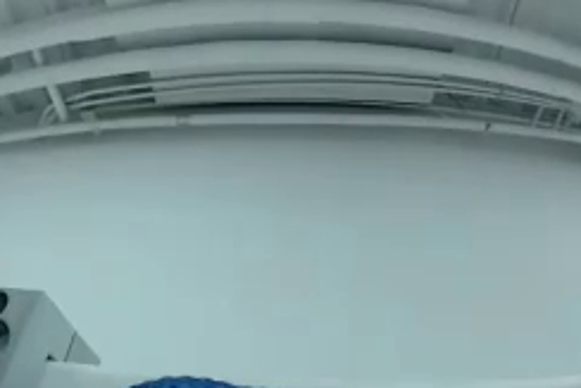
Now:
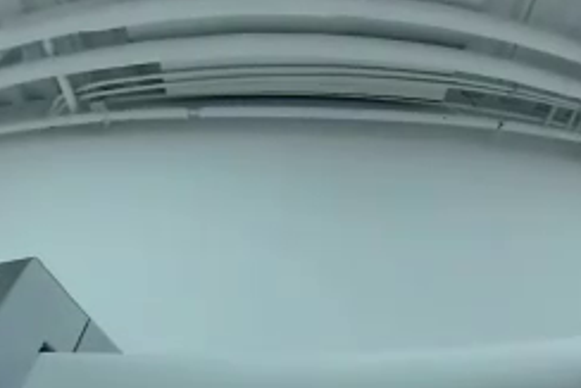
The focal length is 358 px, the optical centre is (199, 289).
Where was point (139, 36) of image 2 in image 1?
[128, 45]
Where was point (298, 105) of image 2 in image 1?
[287, 112]
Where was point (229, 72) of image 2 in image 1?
[218, 80]
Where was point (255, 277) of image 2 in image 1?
[247, 282]
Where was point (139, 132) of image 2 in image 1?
[129, 140]
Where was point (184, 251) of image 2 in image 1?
[175, 257]
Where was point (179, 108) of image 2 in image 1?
[169, 116]
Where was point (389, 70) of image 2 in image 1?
[376, 75]
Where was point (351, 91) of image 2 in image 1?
[339, 97]
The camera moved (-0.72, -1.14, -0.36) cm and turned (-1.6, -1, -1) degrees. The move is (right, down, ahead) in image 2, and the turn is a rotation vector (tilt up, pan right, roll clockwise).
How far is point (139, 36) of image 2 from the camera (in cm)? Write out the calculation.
Match in image 1: (128, 45)
Lens distortion: too large to triangulate
Depth ≈ 128.0 cm
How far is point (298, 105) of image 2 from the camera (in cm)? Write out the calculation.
Match in image 1: (287, 112)
Lens distortion: too large to triangulate
Depth ≈ 138.4 cm
